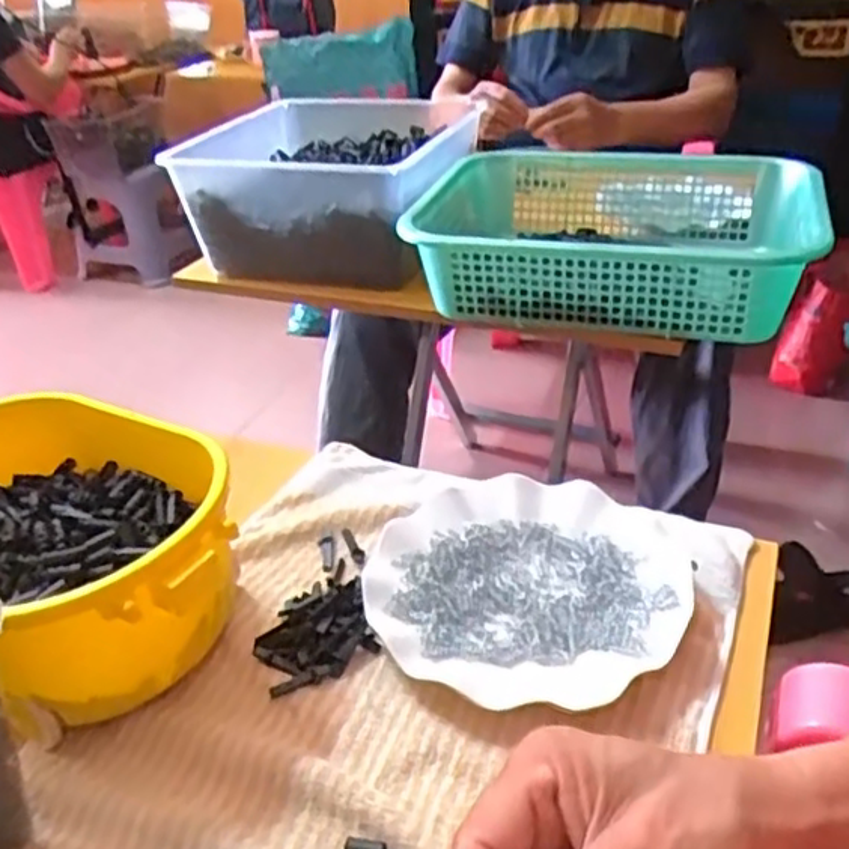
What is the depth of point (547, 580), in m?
0.50
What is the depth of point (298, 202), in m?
0.98
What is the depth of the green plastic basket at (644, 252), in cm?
89.0
